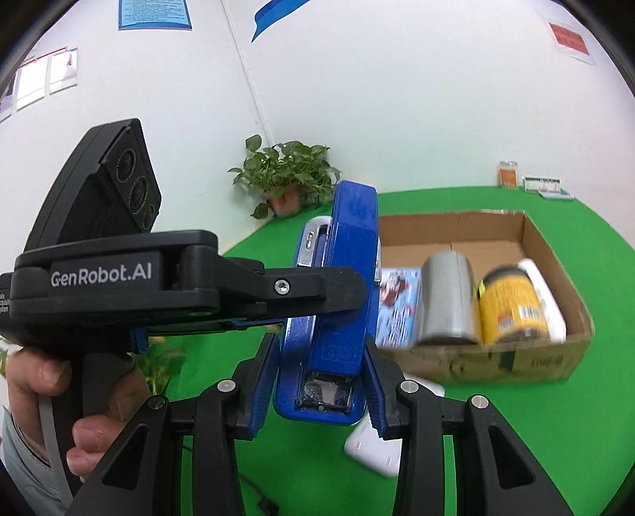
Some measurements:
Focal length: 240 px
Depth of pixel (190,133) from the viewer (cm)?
73.1

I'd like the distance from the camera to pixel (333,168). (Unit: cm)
98.3

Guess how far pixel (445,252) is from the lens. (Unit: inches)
12.2

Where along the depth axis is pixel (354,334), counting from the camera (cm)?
10.8

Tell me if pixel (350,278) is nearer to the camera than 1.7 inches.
nope

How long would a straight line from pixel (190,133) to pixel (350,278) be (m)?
0.964

